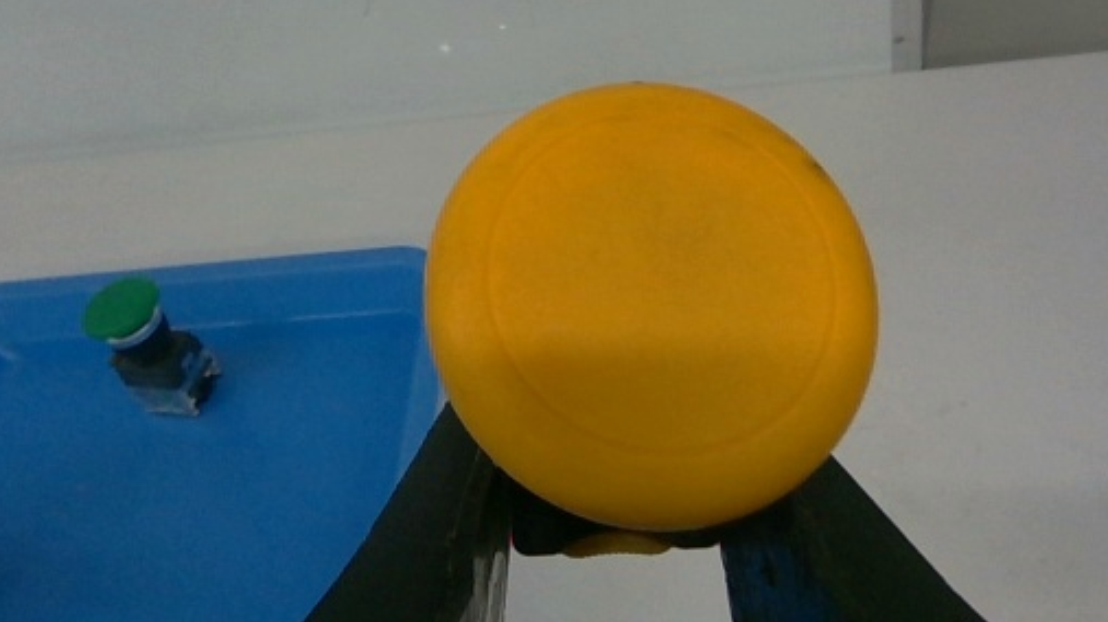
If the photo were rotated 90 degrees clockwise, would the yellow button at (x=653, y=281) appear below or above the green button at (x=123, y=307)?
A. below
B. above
A
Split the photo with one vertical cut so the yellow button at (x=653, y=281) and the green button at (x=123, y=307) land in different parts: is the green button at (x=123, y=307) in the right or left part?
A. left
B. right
A
